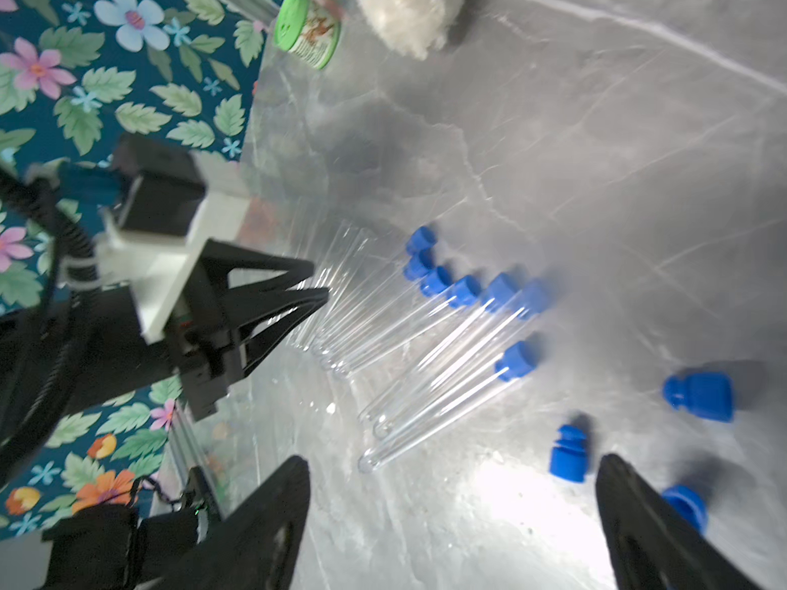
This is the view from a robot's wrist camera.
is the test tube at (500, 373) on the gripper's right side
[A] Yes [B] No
A
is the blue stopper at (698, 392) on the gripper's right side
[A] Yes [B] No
A
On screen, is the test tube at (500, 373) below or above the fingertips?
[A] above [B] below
A
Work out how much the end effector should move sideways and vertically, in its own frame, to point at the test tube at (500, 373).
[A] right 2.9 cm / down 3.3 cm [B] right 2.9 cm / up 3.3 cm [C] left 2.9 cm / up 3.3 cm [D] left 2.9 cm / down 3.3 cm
A
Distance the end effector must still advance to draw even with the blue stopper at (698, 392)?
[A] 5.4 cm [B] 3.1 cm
B
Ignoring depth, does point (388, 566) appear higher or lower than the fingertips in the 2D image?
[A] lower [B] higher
A
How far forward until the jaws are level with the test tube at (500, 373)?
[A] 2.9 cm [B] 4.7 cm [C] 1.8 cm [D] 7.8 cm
D
